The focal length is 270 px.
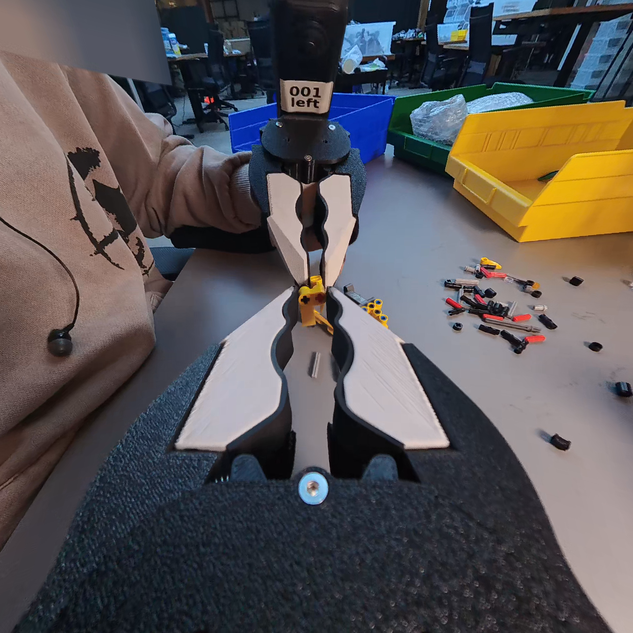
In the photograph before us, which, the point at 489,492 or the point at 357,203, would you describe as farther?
the point at 357,203

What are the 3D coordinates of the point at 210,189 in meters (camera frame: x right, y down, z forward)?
(-0.127, -0.153, 0.319)

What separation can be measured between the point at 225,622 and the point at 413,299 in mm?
270

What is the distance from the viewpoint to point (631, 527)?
0.468 feet

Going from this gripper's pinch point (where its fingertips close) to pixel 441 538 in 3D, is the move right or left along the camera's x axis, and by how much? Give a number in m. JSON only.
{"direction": "right", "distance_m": 0.021}

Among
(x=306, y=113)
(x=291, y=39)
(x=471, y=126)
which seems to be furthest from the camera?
(x=471, y=126)

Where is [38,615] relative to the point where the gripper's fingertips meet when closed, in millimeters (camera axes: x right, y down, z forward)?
(-42, 60, -112)

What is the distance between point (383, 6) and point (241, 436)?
7.742 metres

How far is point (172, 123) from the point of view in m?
4.087

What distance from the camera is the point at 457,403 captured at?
0.241 ft

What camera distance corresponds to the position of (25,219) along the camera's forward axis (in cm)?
17.9

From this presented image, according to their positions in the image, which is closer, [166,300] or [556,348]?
[556,348]

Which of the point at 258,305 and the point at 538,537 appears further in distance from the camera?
the point at 258,305

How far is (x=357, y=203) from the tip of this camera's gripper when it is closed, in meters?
0.090

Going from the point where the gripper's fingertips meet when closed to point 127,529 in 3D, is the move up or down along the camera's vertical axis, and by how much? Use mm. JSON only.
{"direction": "down", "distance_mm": 54}

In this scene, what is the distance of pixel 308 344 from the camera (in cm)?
24.2

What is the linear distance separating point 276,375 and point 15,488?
0.687ft

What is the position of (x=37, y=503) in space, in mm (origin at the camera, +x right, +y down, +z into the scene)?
(-173, 116, 164)

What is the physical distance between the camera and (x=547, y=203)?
0.965ft

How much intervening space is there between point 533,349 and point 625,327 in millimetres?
94

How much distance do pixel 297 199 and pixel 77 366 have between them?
0.198 m

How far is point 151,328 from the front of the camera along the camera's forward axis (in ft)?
0.785

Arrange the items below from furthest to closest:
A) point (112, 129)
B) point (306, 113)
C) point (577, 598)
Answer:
point (112, 129)
point (306, 113)
point (577, 598)

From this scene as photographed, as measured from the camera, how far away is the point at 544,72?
3.740 meters

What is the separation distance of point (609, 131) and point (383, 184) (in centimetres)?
35.6

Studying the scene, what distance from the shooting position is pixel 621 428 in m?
0.177

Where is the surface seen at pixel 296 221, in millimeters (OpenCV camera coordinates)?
(-14, -67, 189)
